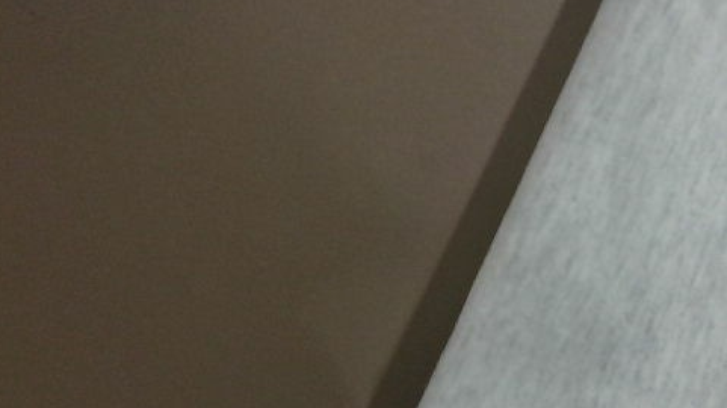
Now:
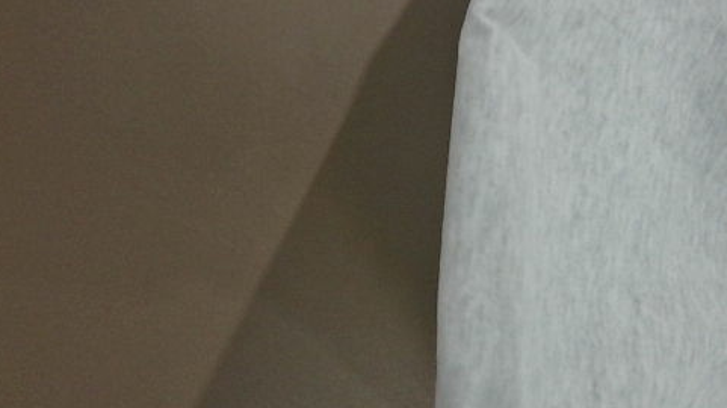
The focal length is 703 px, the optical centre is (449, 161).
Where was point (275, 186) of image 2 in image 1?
[346, 361]
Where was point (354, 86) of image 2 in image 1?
[449, 217]
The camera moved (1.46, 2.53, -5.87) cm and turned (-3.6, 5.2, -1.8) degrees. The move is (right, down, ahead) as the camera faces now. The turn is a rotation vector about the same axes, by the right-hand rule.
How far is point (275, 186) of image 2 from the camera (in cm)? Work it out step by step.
In image 1: (346, 361)
Lens distortion: small
Corrected for the turn = (346, 361) rotated by (3.6, -5.2, 1.8) degrees = (276, 313)
Parallax in y = 313 − 186 = 127 px
Pixels from centre = 313 − 161 = 152 px
Depth = (focal length × move down − pixels from centre × move ahead) / parallax = (703 × 2.53 − 152 × (-5.87)) / 127 = (1778.59 − (-892.24)) / 127 = 2670.83 / 127 = 21.0 cm
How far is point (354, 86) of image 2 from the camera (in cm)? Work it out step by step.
In image 1: (449, 217)
Lens distortion: small
Corrected for the turn = (449, 217) rotated by (3.6, -5.2, 1.8) degrees = (384, 172)
Parallax in y = 172 − 86 = 86 px
Pixels from centre = 172 − 161 = 11 px
Depth = (focal length × move down − pixels from centre × move ahead) / parallax = (703 × 2.53 − 11 × (-5.87)) / 86 = (1778.59 − (-64.57)) / 86 = 1843.16 / 86 = 21.4 cm
